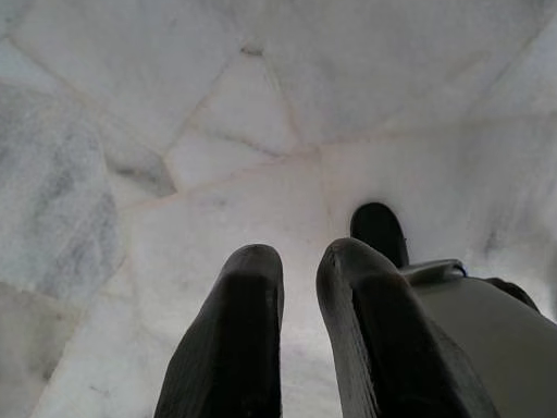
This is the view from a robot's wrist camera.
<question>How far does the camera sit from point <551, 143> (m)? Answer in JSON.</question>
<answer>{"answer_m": 0.612}</answer>
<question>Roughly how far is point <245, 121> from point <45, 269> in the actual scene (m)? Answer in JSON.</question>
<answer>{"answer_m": 0.429}</answer>
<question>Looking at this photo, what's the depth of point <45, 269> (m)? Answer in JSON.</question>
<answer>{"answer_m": 0.748}</answer>
